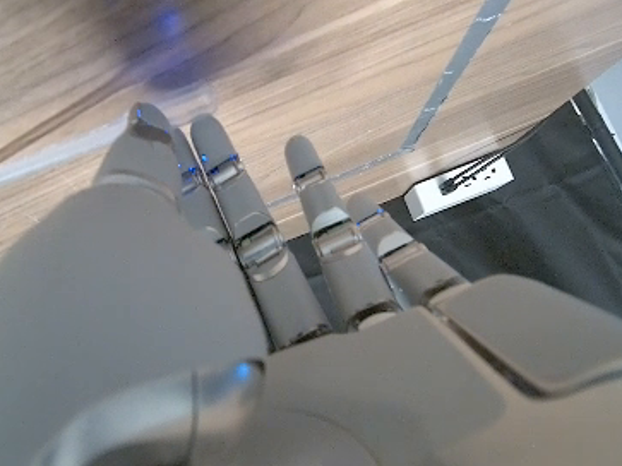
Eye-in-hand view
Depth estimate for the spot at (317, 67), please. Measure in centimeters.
Depth: 20.1 centimeters.
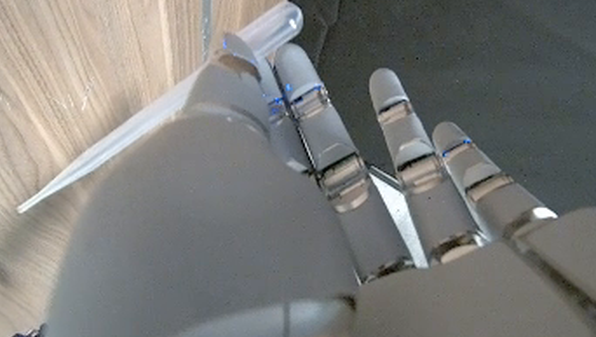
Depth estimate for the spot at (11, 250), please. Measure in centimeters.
Depth: 49.2 centimeters.
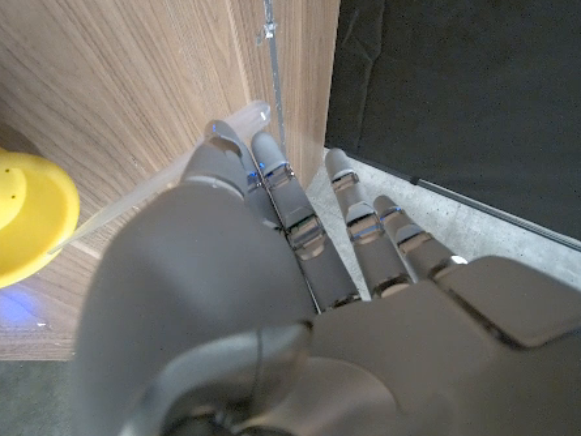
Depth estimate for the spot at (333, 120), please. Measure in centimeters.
Depth: 93.4 centimeters.
